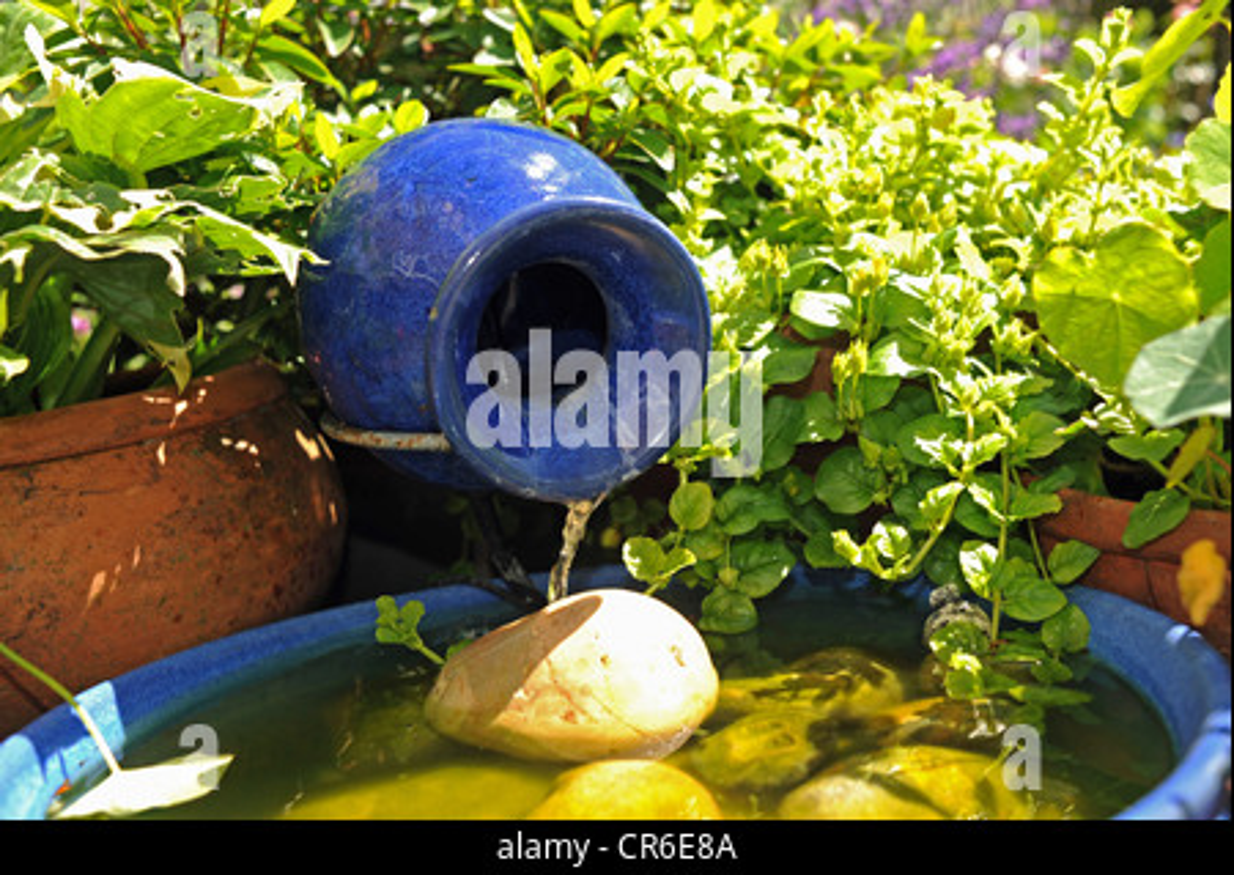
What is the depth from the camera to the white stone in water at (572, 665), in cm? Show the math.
Edges: (430, 691), (719, 691)
Physical size parallel to the image plane: about 12.6 cm
Apparent size = 719 - 430 = 289 px
Focal length: about 1680 px
Distance = focal length * physical size / apparent size = 1680 * 12.6 / 289 = 73.2 cm
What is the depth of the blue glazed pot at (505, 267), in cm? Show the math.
Edges: (298, 311), (709, 311)
Physical size parallel to the image plane: about 18.7 cm
Apparent size = 709 - 298 = 411 px
Distance = focal length * physical size / apparent size = 1680 * 18.7 / 411 = 76.4 cm
